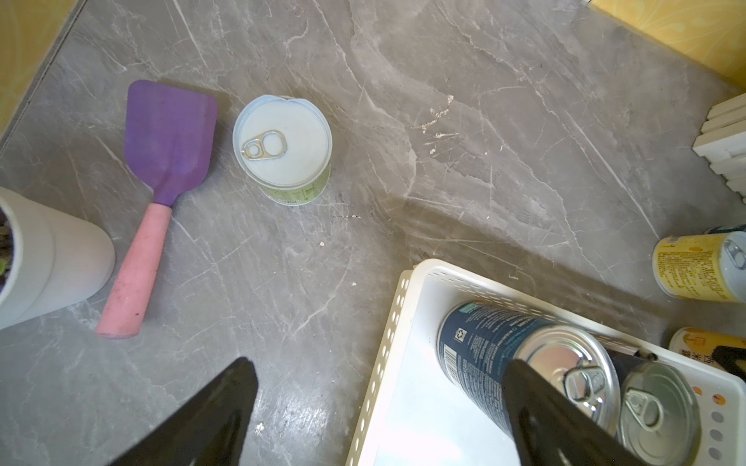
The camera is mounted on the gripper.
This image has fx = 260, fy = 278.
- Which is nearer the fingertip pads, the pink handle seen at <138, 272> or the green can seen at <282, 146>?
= green can
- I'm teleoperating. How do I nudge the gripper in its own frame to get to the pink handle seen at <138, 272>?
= left: 19.0 cm, down: 3.8 cm, forward: 10.9 cm
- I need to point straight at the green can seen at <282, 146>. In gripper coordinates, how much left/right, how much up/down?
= left: 7.4 cm, up: 4.7 cm
